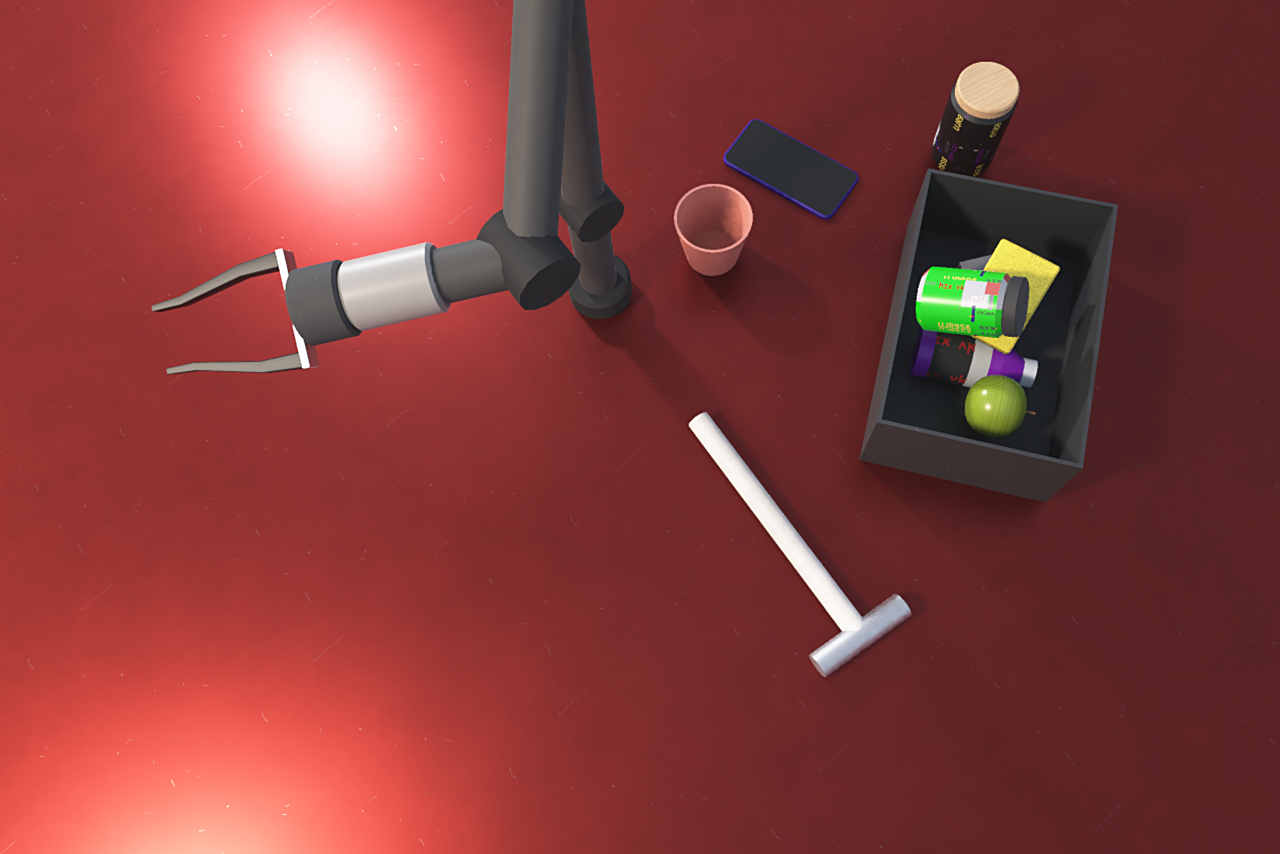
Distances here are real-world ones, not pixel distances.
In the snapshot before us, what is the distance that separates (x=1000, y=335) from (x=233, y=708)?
876 mm

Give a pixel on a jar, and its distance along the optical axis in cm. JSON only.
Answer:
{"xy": [975, 118], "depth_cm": 118.3}

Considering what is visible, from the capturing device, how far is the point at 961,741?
3.512ft

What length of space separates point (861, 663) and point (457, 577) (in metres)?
0.434

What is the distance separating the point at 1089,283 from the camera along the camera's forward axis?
3.798ft

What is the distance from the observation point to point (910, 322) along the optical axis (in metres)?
1.224

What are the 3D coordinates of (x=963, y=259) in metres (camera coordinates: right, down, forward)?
(0.376, -0.195, 1.248)

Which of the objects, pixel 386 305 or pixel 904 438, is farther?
pixel 904 438

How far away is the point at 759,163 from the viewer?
4.264 ft

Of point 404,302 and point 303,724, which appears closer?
point 404,302

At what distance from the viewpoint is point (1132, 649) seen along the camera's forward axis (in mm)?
1092

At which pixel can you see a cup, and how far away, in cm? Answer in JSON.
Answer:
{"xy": [713, 227], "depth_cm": 127.1}

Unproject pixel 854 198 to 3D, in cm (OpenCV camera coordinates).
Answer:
(25.7, -27.4, 128.6)

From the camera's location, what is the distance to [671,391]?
1.213m

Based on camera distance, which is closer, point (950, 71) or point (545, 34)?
point (545, 34)

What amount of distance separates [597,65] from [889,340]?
540 mm

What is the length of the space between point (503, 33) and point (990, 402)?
0.782 metres

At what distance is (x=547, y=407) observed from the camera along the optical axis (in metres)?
1.214

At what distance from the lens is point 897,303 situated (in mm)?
1149
